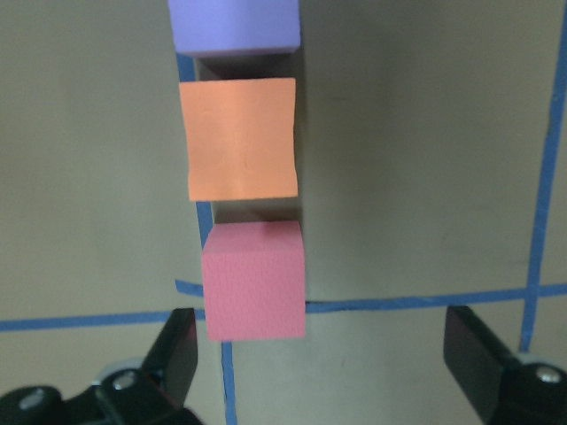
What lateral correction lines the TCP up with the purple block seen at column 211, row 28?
Estimate: 50 mm left.
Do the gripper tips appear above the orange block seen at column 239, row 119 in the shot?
No.
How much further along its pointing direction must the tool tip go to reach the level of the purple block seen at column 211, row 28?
It's 58 mm.
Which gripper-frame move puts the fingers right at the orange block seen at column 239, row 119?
To get to the orange block seen at column 239, row 119: 39 mm left, 73 mm up and 66 mm forward.
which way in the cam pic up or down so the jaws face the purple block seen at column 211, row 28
Up, in its own frame.
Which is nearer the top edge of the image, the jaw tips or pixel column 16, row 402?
The jaw tips are nearer the top of the image than pixel column 16, row 402.
